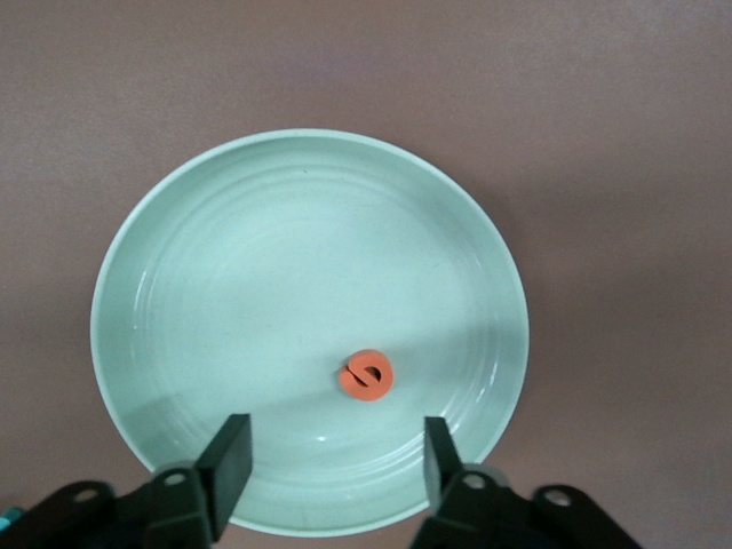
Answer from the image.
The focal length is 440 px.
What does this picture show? A pale green plate with a small orange object on it sits on a brownish surface, with two black gripper fingers at the bottom of the view.
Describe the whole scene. A round, pale green plate rests on a plain brownish surface. One small, rounded orange piece with a dark opening lies on the plate, below its middle. Two black gripper fingers reach in from the bottom edge, and a bit of teal shows in the lower left corner.
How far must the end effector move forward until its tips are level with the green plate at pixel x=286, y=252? 57 millimetres.
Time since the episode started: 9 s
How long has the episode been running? 9 seconds
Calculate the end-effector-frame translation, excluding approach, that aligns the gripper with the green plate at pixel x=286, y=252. 28 millimetres left; 65 millimetres up.
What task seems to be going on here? Probably picking up or placing a small object on a plate.
